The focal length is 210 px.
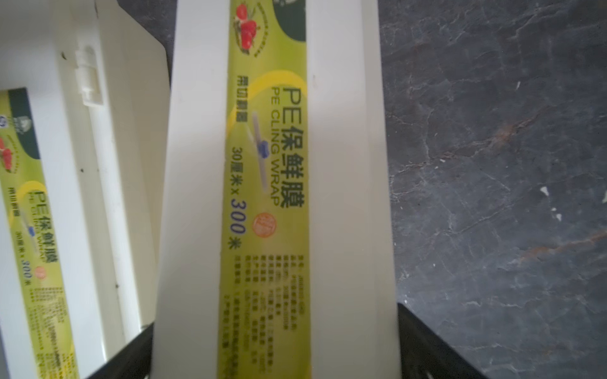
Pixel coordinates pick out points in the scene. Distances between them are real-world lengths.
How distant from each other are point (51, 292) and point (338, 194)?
187 millimetres

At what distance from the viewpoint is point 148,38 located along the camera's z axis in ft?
0.552

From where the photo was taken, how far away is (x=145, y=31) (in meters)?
0.166

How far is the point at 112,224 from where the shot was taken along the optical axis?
5.10 inches

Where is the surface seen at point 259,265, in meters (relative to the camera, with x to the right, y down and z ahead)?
(-0.015, 0.023, 0.069)

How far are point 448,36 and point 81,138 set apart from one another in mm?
276

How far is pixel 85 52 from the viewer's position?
0.118 metres

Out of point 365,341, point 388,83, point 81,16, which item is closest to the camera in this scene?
point 365,341

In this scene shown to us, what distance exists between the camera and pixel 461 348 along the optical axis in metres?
0.207

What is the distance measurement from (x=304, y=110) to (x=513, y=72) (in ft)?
0.702

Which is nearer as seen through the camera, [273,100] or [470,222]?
[273,100]

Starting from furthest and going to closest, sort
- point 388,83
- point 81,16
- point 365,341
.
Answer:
point 388,83, point 81,16, point 365,341

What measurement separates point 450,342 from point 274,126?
25.4 cm

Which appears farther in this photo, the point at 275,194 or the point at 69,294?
the point at 69,294

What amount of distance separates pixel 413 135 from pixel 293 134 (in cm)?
15.7

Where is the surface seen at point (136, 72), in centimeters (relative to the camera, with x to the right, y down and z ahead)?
(-12.2, -7.9, 15.0)

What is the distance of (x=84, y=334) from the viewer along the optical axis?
128 millimetres

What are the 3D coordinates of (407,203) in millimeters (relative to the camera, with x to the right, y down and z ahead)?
(94, 12, 198)

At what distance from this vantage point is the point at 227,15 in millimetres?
77

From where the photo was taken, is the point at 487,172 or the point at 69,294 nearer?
the point at 69,294

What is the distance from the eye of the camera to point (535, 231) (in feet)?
0.638

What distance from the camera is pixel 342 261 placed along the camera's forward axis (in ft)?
0.235

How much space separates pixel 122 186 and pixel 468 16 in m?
0.288
